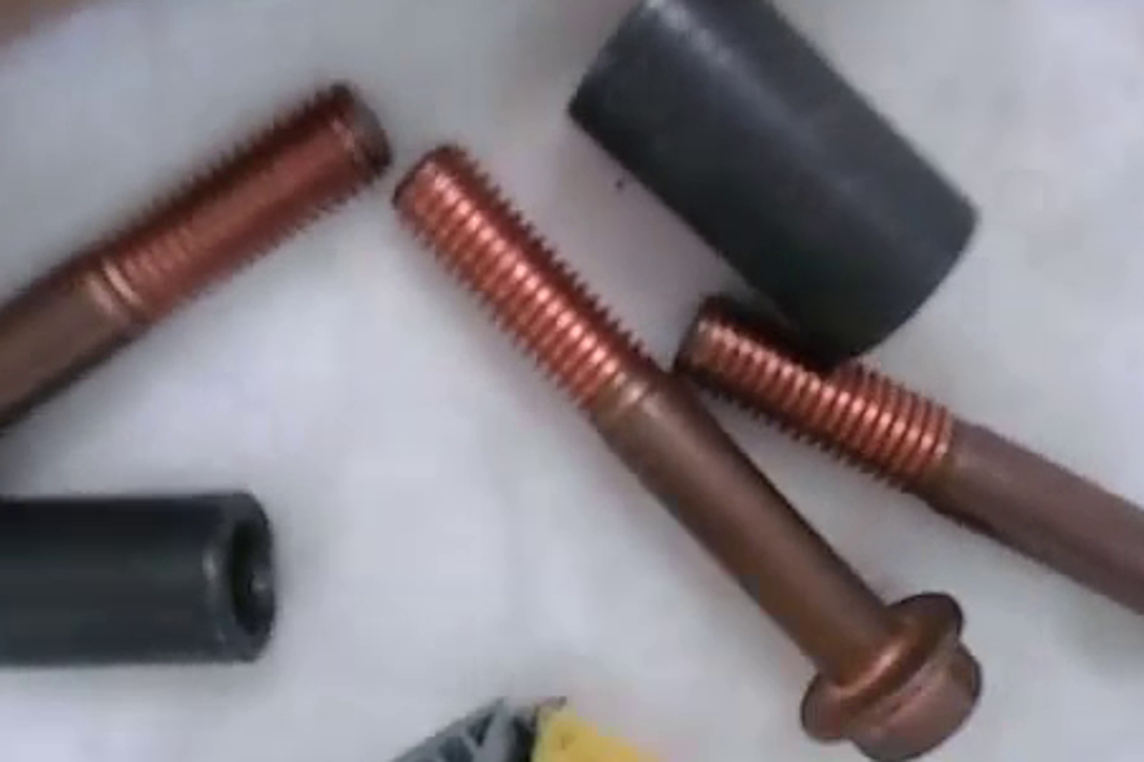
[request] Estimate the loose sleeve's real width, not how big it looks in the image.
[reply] Around 0.019 meters.
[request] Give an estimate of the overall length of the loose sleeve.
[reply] Around 0.038 meters.
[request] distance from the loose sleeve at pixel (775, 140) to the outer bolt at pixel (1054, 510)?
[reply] Around 0.048 meters.
